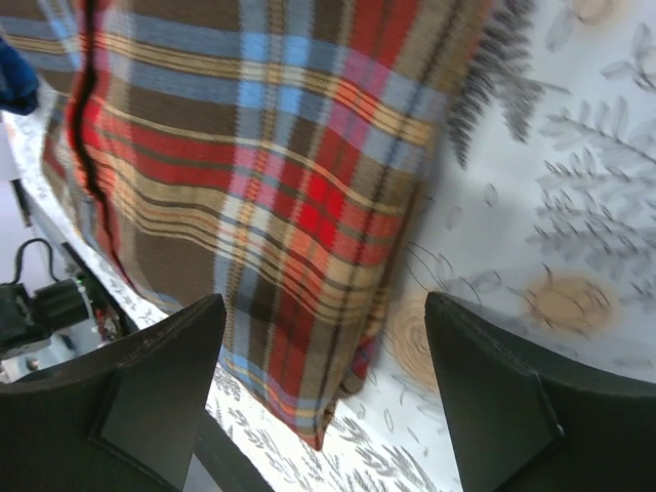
Tell me whether the surface at column 417, row 182 is closer to the camera than the surface at column 56, row 217. Yes or no? Yes.
What depth does the camera see the surface at column 559, row 392 at, in inches? Tell me briefly. Around 2.5 inches.
The surface at column 376, row 265 — depth, in inches? Answer in a sentence. It's 4.9 inches away.
